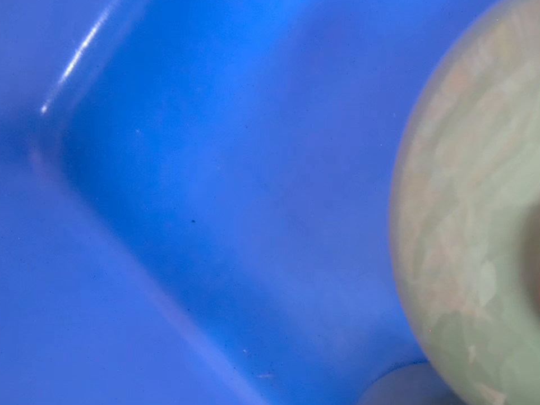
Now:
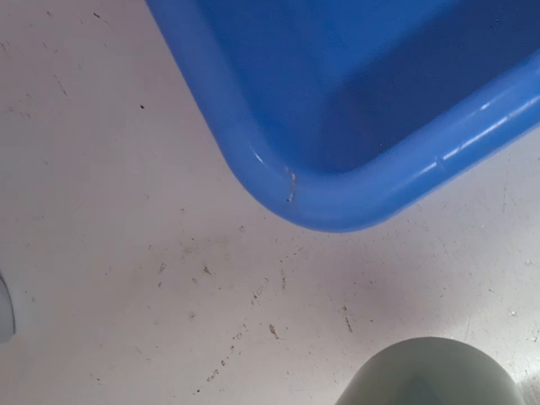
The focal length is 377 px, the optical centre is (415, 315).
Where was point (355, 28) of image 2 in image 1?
out of view
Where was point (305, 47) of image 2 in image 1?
out of view
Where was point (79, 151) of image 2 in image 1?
out of view
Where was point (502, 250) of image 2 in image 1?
out of view
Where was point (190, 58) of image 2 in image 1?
out of view
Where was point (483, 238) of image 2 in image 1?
out of view
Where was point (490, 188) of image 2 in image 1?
out of view
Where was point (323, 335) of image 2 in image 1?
out of view
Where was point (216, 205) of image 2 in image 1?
out of view
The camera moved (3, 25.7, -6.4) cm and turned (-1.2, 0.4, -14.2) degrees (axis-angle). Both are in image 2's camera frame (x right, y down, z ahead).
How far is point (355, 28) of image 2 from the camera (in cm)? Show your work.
In image 1: out of view, so can't triangulate
Estimated depth: about 23.5 cm
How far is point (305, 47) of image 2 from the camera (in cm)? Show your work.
In image 1: out of view, so can't triangulate
Estimated depth: about 23.5 cm
